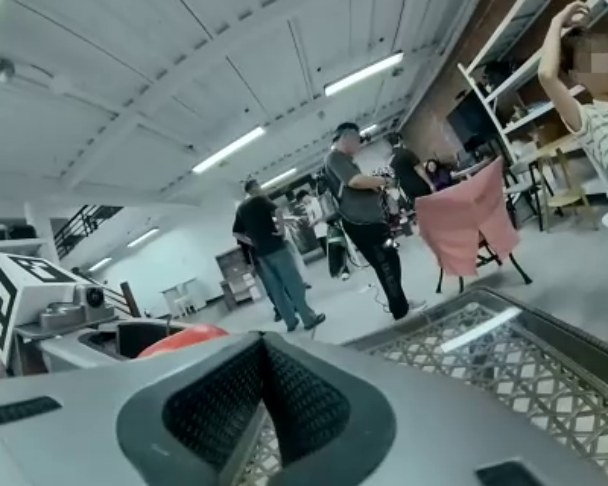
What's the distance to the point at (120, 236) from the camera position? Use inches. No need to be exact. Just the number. 165
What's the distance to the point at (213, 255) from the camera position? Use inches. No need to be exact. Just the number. 185
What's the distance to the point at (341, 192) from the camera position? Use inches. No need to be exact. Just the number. 64
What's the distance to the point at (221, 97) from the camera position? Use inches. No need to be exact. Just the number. 95
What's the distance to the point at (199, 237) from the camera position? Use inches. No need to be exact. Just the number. 183
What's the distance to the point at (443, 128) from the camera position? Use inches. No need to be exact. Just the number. 175
